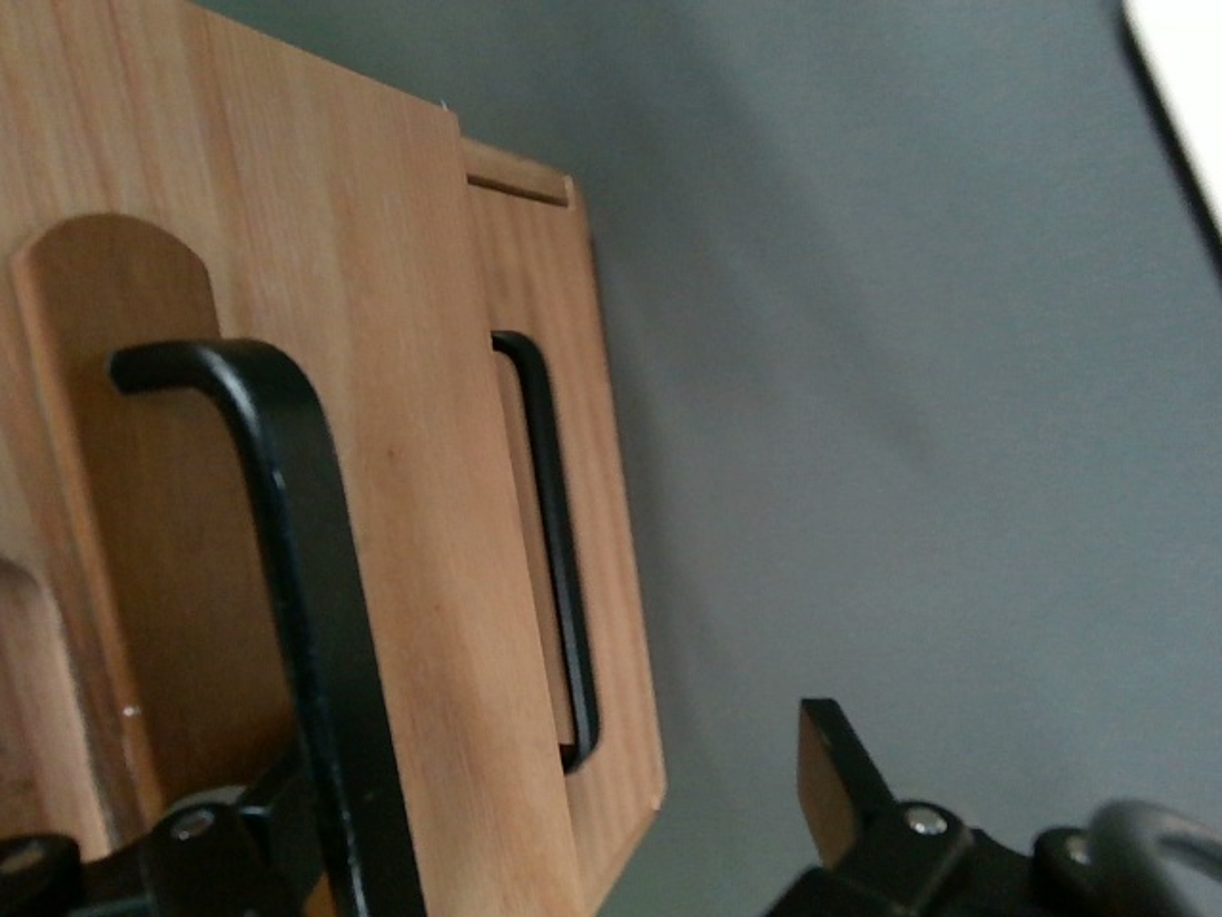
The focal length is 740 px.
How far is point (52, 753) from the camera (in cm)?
11.9
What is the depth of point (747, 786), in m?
0.385
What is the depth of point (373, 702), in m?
0.117
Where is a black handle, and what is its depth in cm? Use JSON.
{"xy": [516, 344], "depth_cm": 26.6}
